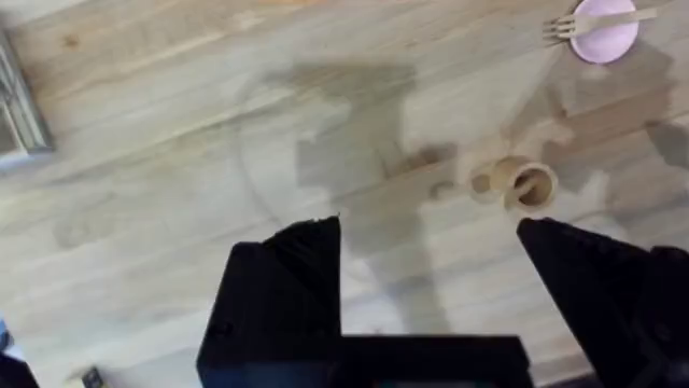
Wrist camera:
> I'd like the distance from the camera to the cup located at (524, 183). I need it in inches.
Estimated at 19.0 inches.
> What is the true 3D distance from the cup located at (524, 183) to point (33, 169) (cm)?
Best guess: 61.6 centimeters.
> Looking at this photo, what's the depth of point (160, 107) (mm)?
Maybe 484 millimeters.
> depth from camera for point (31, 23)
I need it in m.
Estimated at 0.468 meters.
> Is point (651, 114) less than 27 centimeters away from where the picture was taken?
no
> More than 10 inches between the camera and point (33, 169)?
yes
